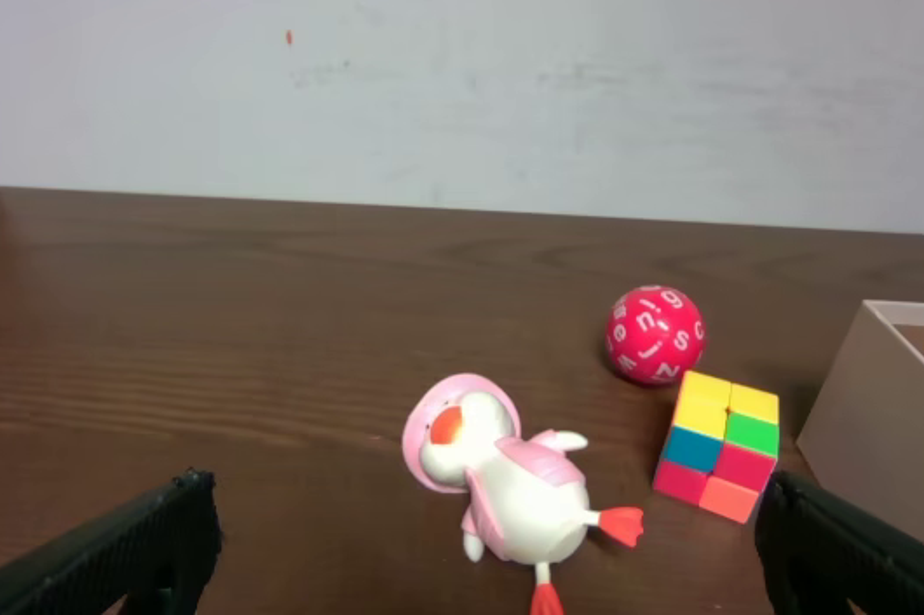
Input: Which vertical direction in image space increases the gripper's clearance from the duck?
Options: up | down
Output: up
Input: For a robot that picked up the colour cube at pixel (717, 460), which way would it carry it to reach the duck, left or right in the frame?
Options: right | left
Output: left
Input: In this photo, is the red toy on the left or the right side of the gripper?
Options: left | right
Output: right
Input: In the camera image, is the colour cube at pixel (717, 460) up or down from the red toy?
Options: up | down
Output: down
